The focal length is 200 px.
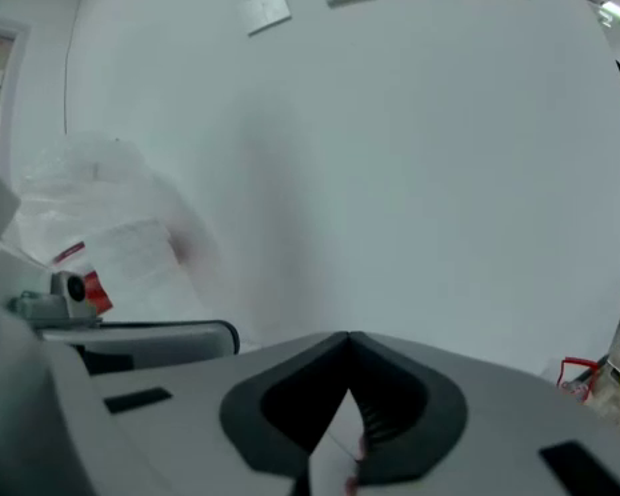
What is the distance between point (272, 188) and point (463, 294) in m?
0.401

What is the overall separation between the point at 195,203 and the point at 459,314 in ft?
1.861

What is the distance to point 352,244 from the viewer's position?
1.081ft

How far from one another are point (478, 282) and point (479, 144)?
251 millimetres

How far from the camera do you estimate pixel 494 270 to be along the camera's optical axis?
0.925 feet

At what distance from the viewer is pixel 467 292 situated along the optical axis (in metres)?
0.308

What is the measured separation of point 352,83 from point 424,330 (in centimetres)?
46.9

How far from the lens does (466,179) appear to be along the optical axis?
253 mm

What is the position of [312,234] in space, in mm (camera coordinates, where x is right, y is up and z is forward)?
(4, 24, 340)

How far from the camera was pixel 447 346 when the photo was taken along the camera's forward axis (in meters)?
0.352

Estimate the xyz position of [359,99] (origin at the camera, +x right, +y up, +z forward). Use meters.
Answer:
(0.070, 0.231, 0.257)

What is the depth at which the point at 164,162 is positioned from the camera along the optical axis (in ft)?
1.197

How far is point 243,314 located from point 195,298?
0.104 meters

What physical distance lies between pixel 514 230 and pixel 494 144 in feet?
0.529

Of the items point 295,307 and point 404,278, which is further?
point 295,307

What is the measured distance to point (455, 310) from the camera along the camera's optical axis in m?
0.324

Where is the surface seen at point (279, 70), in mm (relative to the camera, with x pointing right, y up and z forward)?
(-63, 294, 267)

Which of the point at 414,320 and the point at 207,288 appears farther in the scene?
the point at 207,288

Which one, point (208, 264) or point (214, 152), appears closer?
point (214, 152)

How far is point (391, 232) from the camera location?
1.013ft

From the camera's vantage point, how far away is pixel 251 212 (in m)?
0.353
